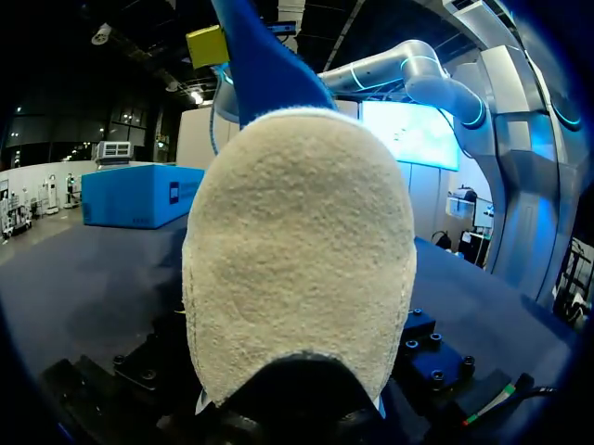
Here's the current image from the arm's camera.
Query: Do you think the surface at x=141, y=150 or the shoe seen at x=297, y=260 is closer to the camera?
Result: The shoe seen at x=297, y=260.
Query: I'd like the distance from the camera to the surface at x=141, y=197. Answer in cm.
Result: 32.4 centimeters.
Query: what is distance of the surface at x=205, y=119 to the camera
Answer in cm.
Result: 218.6 centimeters.
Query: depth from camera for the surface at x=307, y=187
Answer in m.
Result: 0.046 meters.
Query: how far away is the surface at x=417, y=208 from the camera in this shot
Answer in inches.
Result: 85.9 inches.
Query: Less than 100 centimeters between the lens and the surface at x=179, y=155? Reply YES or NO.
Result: NO.
